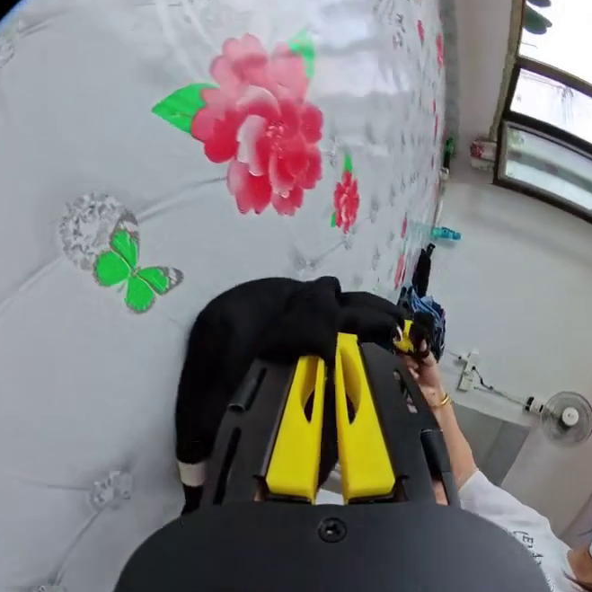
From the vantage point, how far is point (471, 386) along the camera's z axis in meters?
1.273

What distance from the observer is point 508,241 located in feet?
3.971

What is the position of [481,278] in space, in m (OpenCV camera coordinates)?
(1.134, -0.146, 1.308)

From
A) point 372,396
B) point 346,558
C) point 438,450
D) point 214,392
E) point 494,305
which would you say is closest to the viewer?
point 346,558

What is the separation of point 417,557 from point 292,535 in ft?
0.089

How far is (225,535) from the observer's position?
1.51 inches

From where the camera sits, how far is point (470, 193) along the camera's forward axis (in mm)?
1329

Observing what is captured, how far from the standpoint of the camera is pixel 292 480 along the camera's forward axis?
0.185 ft

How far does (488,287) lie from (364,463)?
1687 mm

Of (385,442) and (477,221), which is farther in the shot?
(477,221)

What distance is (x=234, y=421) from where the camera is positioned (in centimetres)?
7.5

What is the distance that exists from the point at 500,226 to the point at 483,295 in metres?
0.462

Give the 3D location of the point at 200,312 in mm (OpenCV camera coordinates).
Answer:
(-57, 8, 146)

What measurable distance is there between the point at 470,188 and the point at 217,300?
1.791 m

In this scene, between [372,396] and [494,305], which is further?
[494,305]

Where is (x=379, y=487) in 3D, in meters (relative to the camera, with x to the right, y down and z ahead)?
(0.021, 0.050, 0.052)

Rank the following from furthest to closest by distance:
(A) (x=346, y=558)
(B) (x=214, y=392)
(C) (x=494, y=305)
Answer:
1. (C) (x=494, y=305)
2. (B) (x=214, y=392)
3. (A) (x=346, y=558)

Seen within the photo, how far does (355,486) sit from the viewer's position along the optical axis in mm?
53

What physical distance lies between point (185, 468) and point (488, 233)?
178.4 cm

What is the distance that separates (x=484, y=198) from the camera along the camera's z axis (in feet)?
4.198

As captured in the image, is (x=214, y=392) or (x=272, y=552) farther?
(x=214, y=392)

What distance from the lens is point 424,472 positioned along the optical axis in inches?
2.06

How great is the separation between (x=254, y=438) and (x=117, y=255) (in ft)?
0.315
